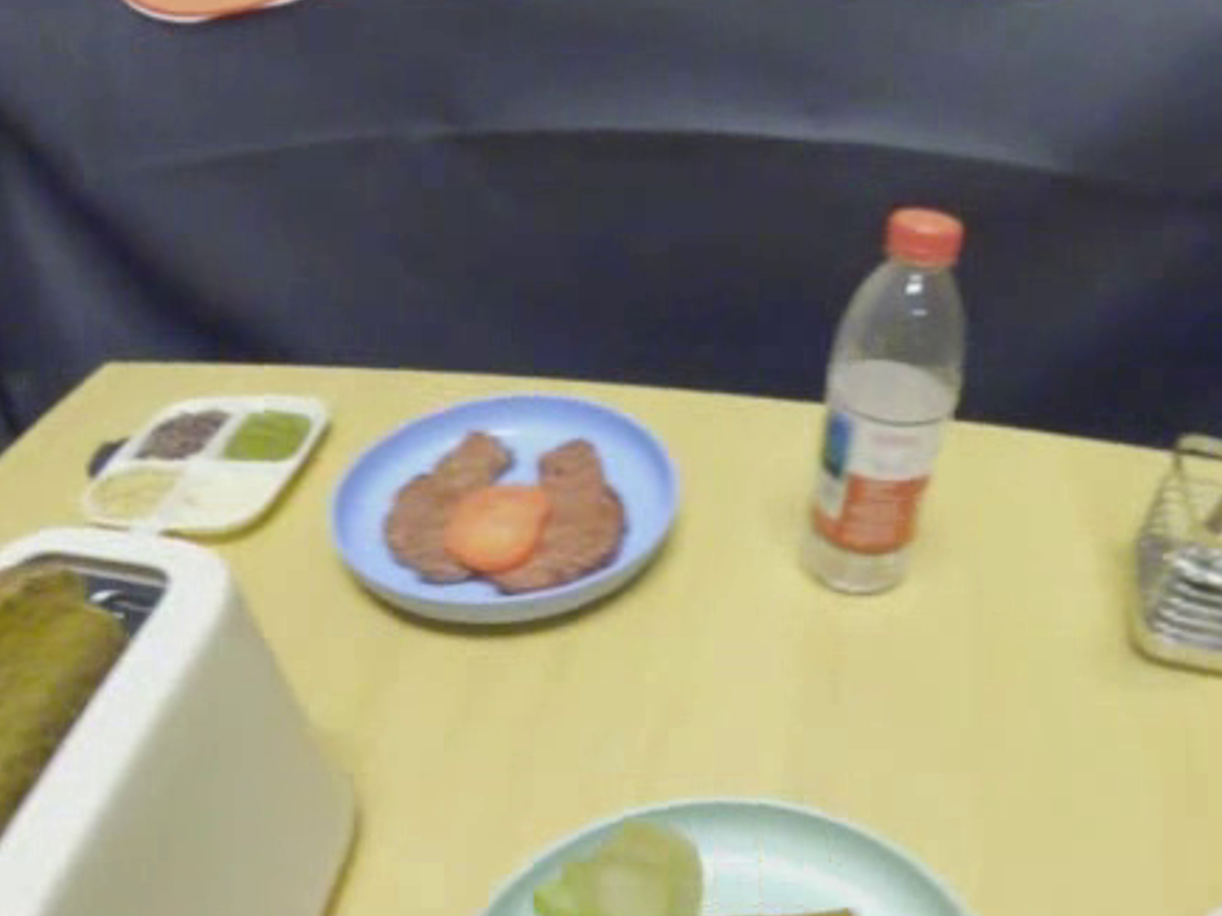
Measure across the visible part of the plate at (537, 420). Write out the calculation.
Real size: about 20.5 cm
Opposite edges: (335, 538), (676, 481)
Size in the image = sqrt((676 - 335)^2 + (538 - 481)^2) = 346 px
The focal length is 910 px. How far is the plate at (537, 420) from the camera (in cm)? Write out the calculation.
Distance from the camera = focal length * real size / size in the image = 910 * 20.5 / 346 = 53.9 cm
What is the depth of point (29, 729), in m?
0.19
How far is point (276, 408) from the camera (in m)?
0.60
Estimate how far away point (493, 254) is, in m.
0.72
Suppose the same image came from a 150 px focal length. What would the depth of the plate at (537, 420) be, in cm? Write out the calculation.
Distance from the camera = focal length * real size / size in the image = 150 * 20.5 / 346 = 8.9 cm
